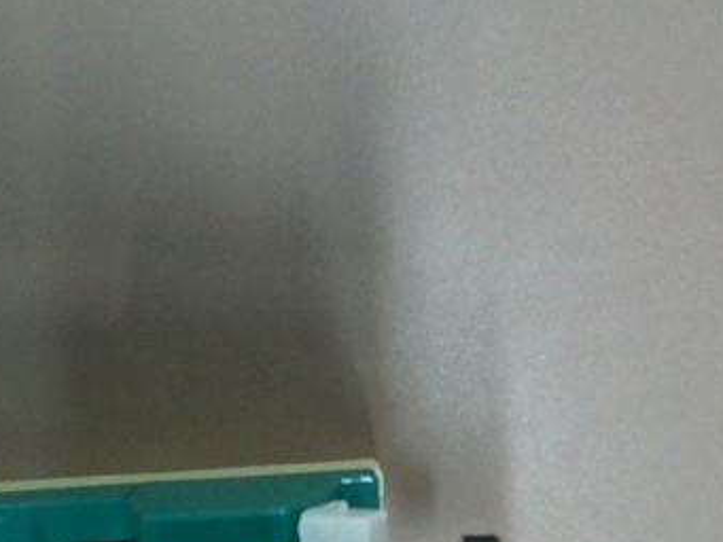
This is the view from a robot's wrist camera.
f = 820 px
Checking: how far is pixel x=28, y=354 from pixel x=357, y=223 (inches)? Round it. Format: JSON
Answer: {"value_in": 3}
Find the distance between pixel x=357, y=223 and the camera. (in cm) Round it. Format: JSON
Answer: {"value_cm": 20}
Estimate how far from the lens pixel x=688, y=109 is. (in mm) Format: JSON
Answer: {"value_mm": 209}
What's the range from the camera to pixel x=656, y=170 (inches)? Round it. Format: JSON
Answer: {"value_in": 8}
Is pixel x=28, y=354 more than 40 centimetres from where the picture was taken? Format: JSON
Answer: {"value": false}
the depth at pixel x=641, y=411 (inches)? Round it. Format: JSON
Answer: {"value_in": 8}
